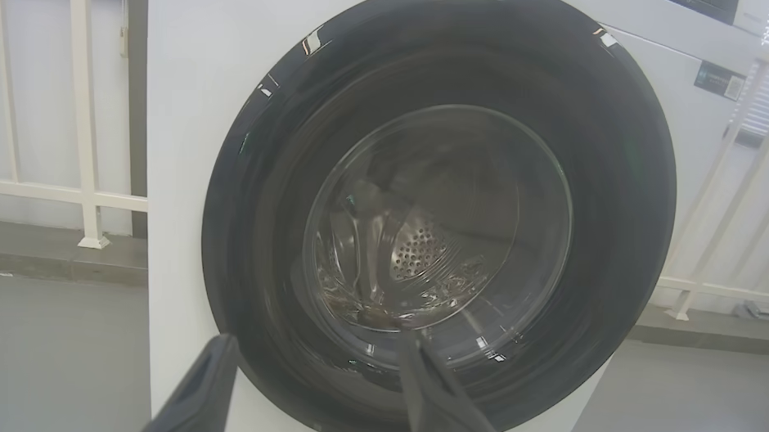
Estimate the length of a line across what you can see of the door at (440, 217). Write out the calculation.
Actual size ~ 45.1 cm
Edges: (202, 217), (673, 217)
Size in the image = 673 - 202 = 471 px
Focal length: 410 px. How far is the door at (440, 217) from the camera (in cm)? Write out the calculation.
Distance = focal length * actual size / size in the image = 410 * 45.1 / 471 = 39.3 cm
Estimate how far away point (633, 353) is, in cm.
135.4
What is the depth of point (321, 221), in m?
0.41
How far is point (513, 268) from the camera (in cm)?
47.4
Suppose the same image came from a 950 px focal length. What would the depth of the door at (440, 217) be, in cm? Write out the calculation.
Distance = focal length * actual size / size in the image = 950 * 45.1 / 471 = 91.0 cm
